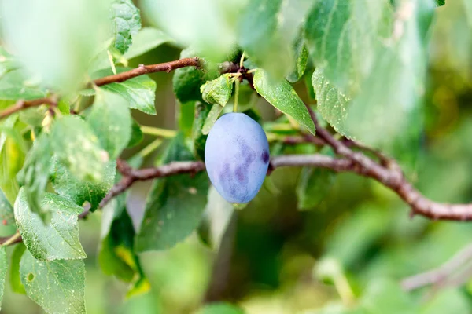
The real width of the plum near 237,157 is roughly 3.0 cm.
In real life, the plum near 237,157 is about 4.2 cm long.
